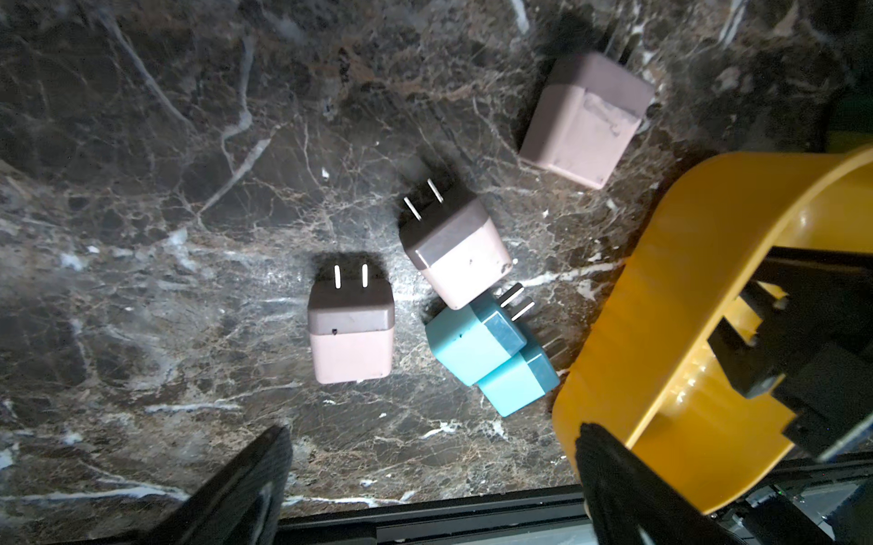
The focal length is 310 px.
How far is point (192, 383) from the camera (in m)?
0.170
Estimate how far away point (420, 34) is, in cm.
12.7
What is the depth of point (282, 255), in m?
0.152
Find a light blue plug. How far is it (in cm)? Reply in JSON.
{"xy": [523, 379], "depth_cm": 18.7}
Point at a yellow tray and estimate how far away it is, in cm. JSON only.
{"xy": [647, 384], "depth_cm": 16.2}
